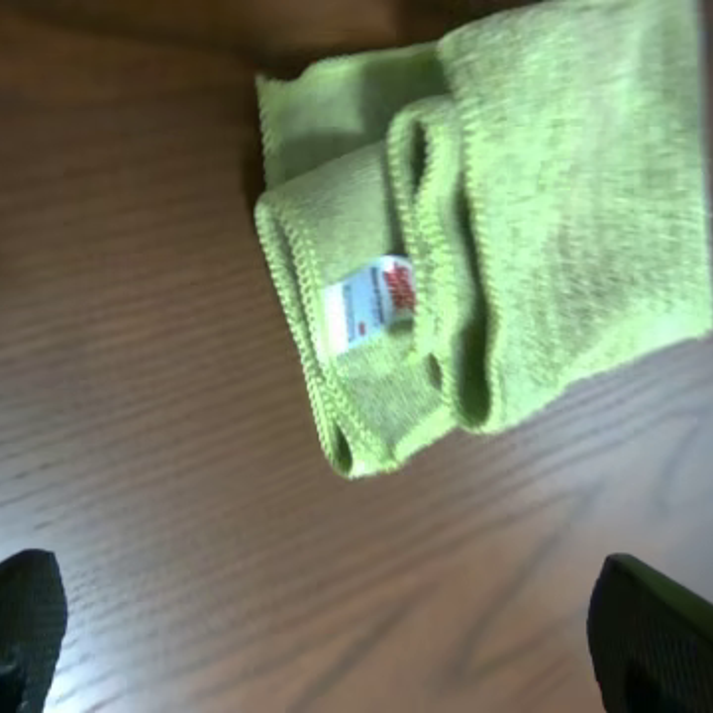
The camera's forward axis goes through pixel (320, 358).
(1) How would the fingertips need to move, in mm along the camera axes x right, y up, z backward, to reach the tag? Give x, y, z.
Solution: (14, 50, -84)
